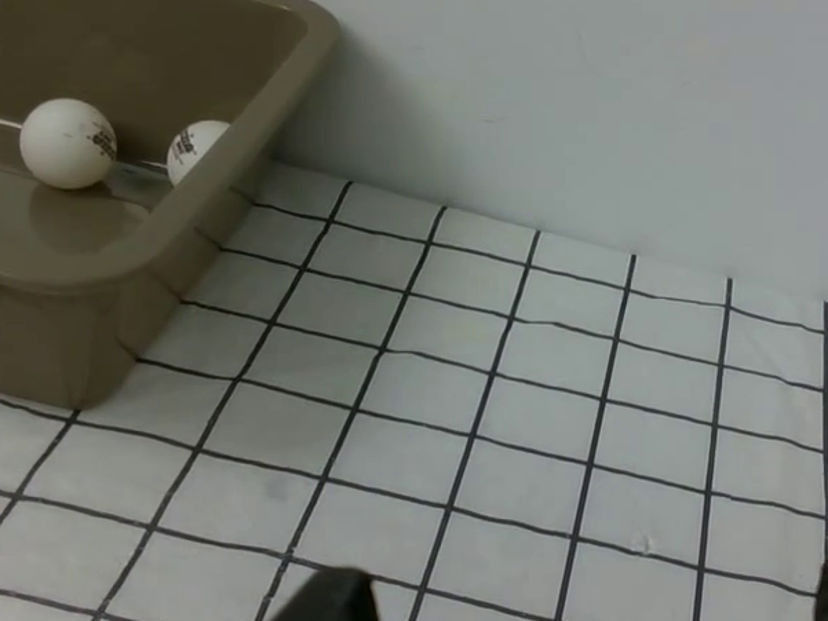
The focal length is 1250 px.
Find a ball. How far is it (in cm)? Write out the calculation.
Location: (69, 135)
Edge pixels: (67, 99), (67, 187)
Apparent span = 187 - 99 = 88 px
Real span ~ 3.8 cm
Distance = focal length * real span / apparent span = 1250 * 3.8 / 88 = 54.0 cm
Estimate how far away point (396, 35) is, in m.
0.560
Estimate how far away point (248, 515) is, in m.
0.442
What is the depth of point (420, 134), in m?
0.589
